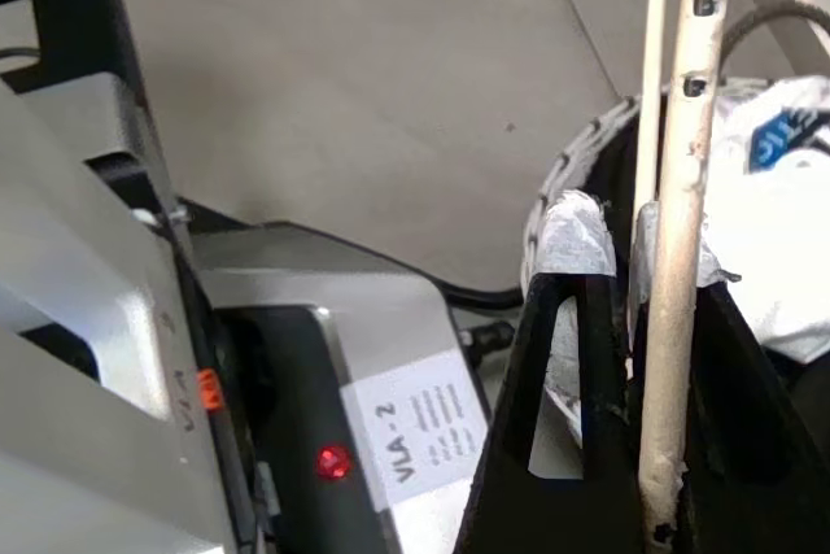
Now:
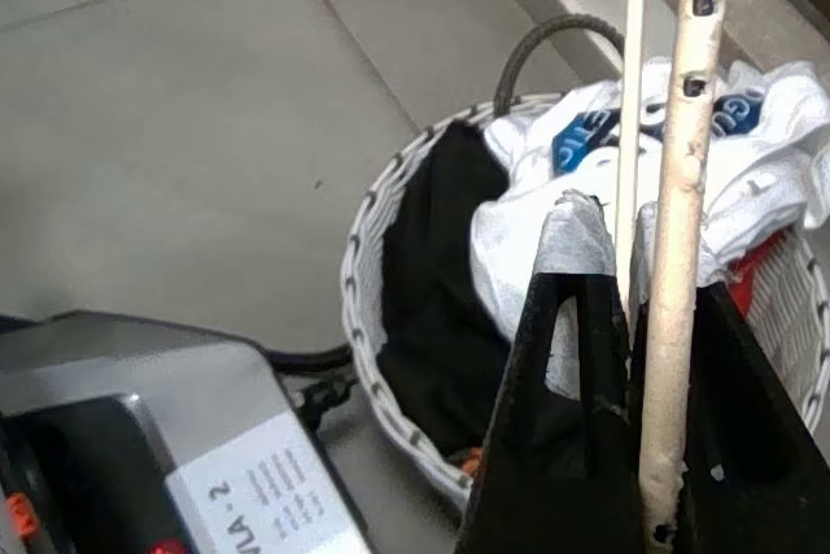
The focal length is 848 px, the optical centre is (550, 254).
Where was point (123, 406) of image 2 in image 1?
[313, 316]
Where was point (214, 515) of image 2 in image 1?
[378, 431]
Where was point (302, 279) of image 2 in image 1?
[487, 220]
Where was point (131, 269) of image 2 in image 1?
[331, 183]
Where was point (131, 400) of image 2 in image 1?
[320, 312]
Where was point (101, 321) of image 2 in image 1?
[304, 234]
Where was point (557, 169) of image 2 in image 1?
[753, 163]
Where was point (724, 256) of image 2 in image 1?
out of view
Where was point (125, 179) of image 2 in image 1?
[337, 98]
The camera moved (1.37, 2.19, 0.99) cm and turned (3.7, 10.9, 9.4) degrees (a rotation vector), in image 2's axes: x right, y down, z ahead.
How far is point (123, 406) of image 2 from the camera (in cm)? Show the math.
Same point in image 1: (313, 316)
Lens distortion: small
Corrected for the turn = (313, 316) rotated by (-3.7, -10.9, -9.4) degrees = (144, 433)
Disparity in y = 433 − 406 = 27 px
Pixels from centre = 433 − 254 = 179 px
Depth = (focal length × move down − pixels from centre × move ahead) ÷ disparity = (848 × 2.19 − 179 × 0.99) ÷ 27 = (1857.12 − 177.21) ÷ 27 = 1679.91 ÷ 27 = 62.2 cm
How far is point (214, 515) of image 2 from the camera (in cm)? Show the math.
Same point in image 1: (378, 431)
Lens distortion: small
Corrected for the turn = (378, 431) rotated by (-3.7, -10.9, -9.4) degrees = (236, 542)
Disparity in y = 542 − 515 = 27 px
Pixels from centre = 542 − 254 = 288 px
Depth = (focal length × move down − pixels from centre × move ahead) ÷ disparity = (848 × 2.19 − 288 × 0.99) ÷ 27 = (1857.12 − 285.12) ÷ 27 = 1572 ÷ 27 = 58.2 cm
